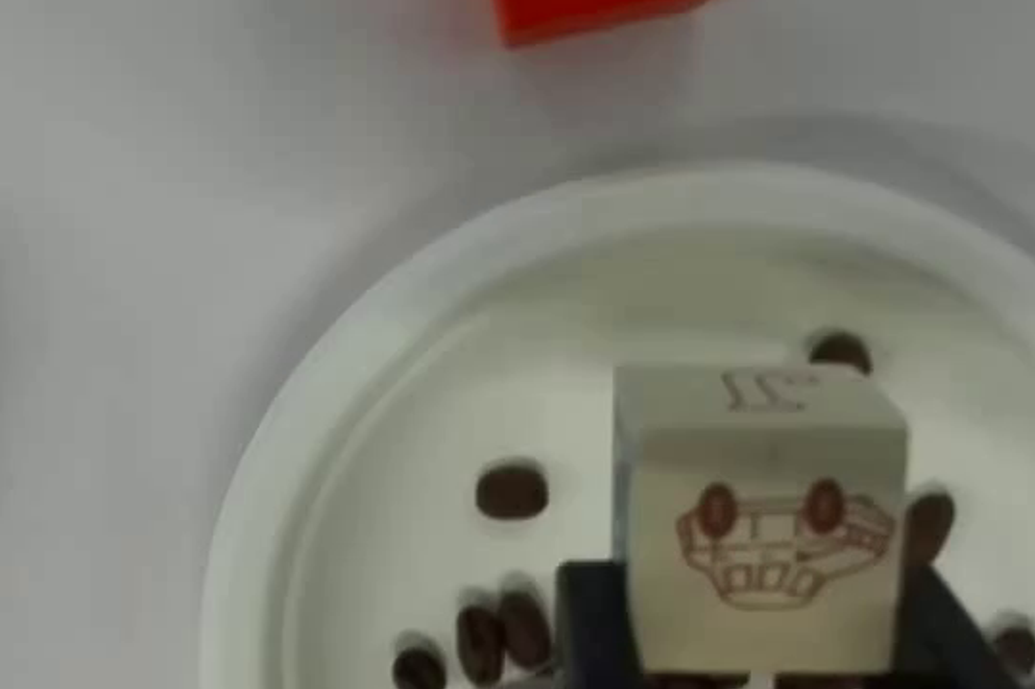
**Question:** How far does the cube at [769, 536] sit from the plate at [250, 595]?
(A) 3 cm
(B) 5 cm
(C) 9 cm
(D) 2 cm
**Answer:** C

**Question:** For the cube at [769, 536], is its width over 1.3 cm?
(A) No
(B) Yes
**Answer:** B

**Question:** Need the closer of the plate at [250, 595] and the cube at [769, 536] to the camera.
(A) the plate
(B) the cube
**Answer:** B

